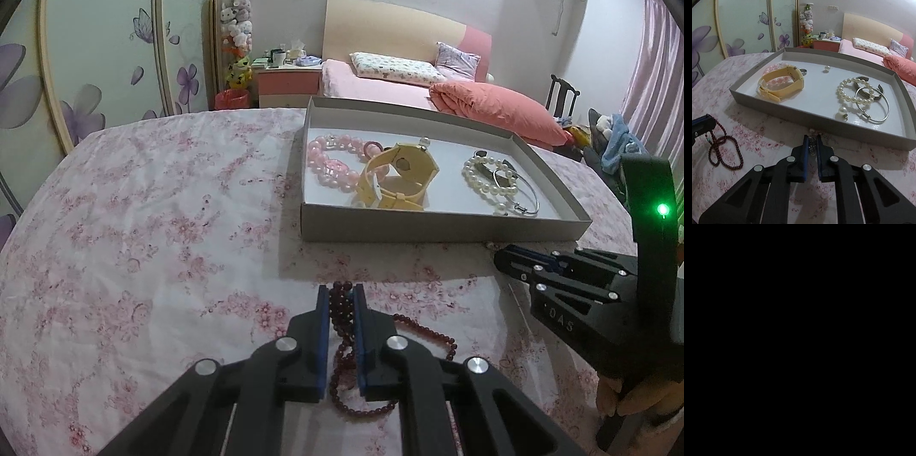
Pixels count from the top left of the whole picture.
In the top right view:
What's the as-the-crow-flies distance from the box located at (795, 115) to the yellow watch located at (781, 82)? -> Roughly 10 centimetres.
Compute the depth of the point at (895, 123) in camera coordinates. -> Looks like 13 centimetres.
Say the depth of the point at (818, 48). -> Roughly 159 centimetres from the viewpoint.
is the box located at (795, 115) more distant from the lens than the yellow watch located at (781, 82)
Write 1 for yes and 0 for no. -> 0
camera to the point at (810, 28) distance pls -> That's 147 centimetres.
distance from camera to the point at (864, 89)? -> About 18 centimetres.
